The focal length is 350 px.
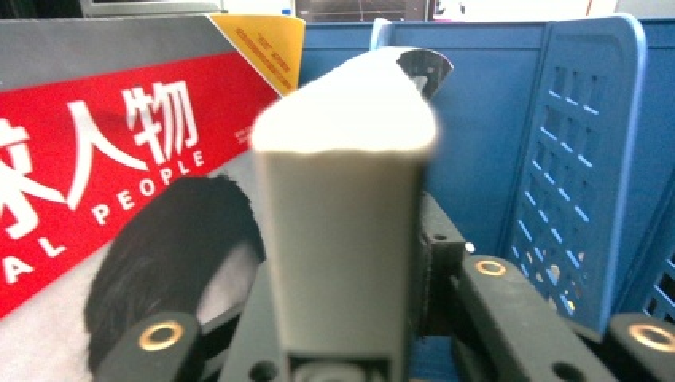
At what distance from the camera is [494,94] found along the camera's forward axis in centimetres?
19.3

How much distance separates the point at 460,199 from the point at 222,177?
0.483 feet

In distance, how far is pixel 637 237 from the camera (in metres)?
0.21

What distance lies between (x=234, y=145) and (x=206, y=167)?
0.02 m

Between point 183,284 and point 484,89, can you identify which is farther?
point 484,89

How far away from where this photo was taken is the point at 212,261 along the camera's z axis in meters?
0.16

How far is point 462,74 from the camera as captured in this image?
7.55 inches

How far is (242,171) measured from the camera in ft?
0.59

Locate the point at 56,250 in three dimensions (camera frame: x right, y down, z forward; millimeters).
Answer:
(-77, 17, 94)

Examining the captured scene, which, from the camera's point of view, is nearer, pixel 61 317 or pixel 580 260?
pixel 61 317

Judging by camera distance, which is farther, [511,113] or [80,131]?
[511,113]

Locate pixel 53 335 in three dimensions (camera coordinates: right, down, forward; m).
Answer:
(-0.075, 0.038, 0.091)

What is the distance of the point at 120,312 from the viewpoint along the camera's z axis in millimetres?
110

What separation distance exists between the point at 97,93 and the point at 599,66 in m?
0.17

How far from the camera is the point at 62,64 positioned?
0.10 meters

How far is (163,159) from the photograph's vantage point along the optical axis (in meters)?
0.13

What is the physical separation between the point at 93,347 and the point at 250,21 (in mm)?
140
